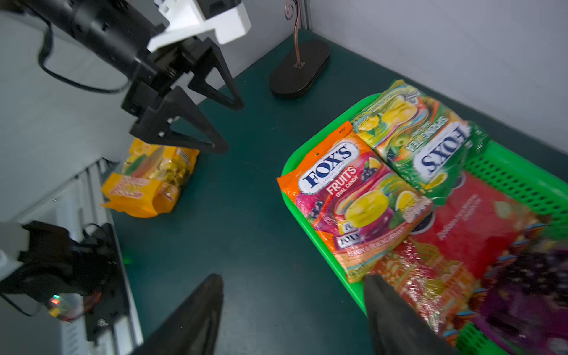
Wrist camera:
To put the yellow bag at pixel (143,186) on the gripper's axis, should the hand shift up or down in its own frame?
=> Down.
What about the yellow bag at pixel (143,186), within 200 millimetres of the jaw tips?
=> No.
